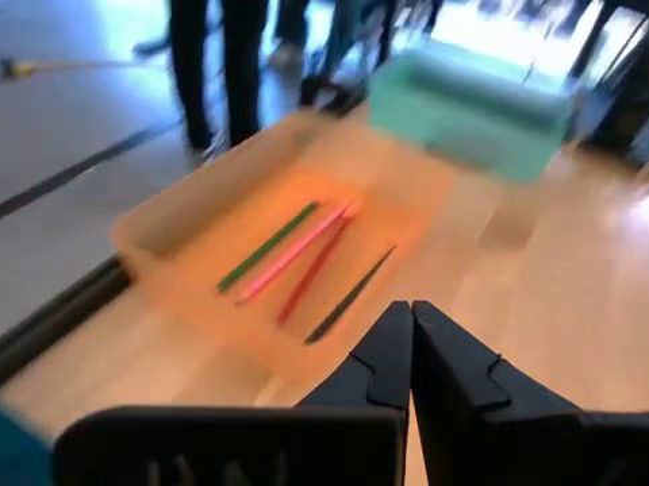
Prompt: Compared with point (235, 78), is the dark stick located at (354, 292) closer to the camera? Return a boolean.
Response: true

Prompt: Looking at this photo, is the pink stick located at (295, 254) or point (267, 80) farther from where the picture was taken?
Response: point (267, 80)

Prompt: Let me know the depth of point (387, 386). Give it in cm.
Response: 6.3 cm

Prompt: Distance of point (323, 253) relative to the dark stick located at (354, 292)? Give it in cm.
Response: 5.3 cm

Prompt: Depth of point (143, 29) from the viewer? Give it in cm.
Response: 314.2 cm

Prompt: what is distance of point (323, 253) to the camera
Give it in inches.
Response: 16.6 in

